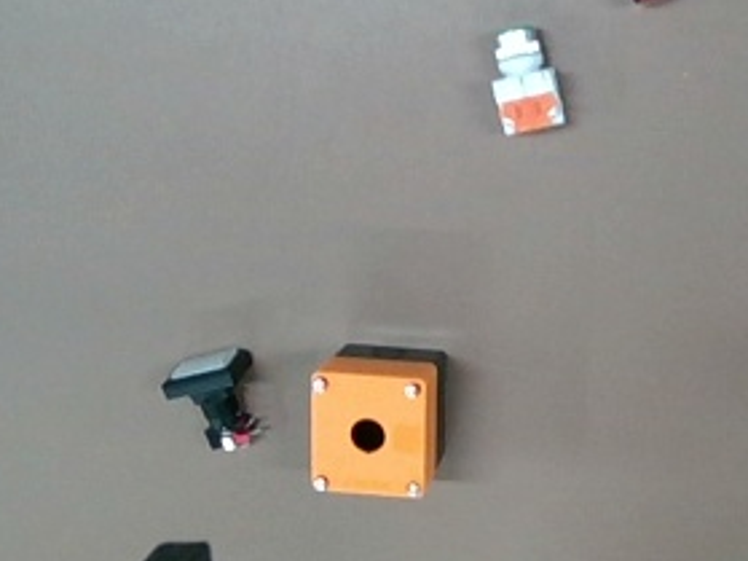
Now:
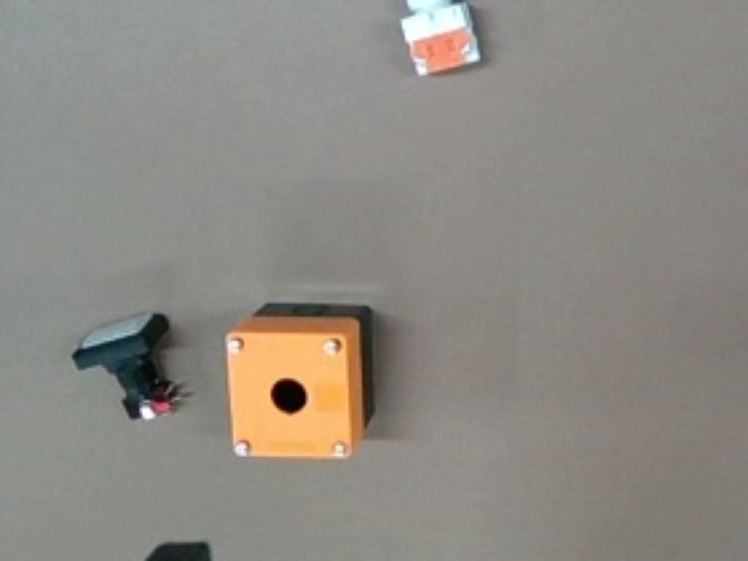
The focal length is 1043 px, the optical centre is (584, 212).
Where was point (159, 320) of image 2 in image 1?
[244, 356]
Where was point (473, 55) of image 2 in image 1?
[558, 117]
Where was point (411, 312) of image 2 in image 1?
[486, 360]
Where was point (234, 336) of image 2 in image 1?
[319, 376]
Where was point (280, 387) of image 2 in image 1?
[360, 427]
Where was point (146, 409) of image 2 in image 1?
[227, 440]
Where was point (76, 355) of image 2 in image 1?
[165, 386]
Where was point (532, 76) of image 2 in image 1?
[612, 139]
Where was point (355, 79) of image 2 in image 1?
[444, 135]
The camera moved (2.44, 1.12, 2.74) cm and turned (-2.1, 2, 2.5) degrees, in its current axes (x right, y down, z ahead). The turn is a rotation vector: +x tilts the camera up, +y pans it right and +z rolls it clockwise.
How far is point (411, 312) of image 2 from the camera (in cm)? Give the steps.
Same point in image 1: (486, 360)
Lens distortion: small
With the camera's turn undone = (486, 360) rotated by (2.1, -2, -2.5) degrees = (455, 327)
Disparity in x = 455 - 411 = 44 px
Pixels from centre = 455 - 584 = -129 px
Depth = (focal length × move right - pixels from centre × move ahead) / disparity = (1043 × 2.44 - (-129) × 2.74) / 44 = (2544.92 - (-353.46)) / 44 = 2898.38 / 44 = 65.9 cm
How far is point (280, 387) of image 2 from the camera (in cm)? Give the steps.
Same point in image 1: (360, 427)
Lens distortion: small
With the camera's turn undone = (360, 427) rotated by (2.1, -2, -2.5) degrees = (332, 399)
Disparity in x = 332 - 280 = 52 px
Pixels from centre = 332 - 584 = -252 px
Depth = (focal length × move right - pixels from centre × move ahead) / disparity = (1043 × 2.44 - (-252) × 2.74) / 52 = (2544.92 - (-690.48)) / 52 = 3235.4 / 52 = 62.2 cm
